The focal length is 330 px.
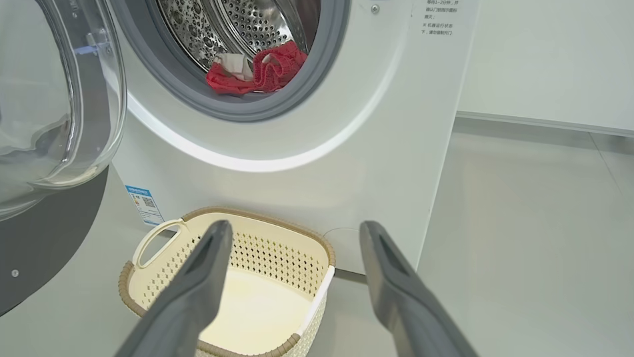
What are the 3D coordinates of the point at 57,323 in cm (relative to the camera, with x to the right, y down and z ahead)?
(-47.5, 26.0, 51.2)

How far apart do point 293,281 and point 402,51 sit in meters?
0.385

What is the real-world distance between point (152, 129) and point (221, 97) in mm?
128

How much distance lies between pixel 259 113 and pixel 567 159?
0.894 metres

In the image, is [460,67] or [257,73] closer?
[460,67]

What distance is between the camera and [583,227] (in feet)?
2.355

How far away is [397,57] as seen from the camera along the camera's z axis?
37.8cm

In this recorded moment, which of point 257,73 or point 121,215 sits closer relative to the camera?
point 257,73

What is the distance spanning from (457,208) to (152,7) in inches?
28.15

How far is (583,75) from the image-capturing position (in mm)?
876

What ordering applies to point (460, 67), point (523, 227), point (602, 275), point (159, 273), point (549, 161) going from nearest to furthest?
1. point (460, 67)
2. point (159, 273)
3. point (602, 275)
4. point (523, 227)
5. point (549, 161)

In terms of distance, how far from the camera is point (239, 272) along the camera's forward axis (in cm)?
59.4

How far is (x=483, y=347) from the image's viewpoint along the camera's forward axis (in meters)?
0.492

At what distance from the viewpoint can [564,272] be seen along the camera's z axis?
61.7cm

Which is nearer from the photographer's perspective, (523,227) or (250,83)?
(250,83)

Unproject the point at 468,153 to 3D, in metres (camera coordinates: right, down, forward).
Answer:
(0.427, -0.067, 0.998)

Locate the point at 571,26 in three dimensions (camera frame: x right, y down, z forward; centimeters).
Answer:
(57.2, -34.1, 83.3)

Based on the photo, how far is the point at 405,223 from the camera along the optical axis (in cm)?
48.8

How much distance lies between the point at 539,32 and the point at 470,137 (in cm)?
31.3

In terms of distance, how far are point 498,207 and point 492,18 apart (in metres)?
0.451

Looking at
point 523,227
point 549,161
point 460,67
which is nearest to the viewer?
point 460,67

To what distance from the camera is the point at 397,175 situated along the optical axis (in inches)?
17.70

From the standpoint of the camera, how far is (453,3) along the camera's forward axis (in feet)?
1.115
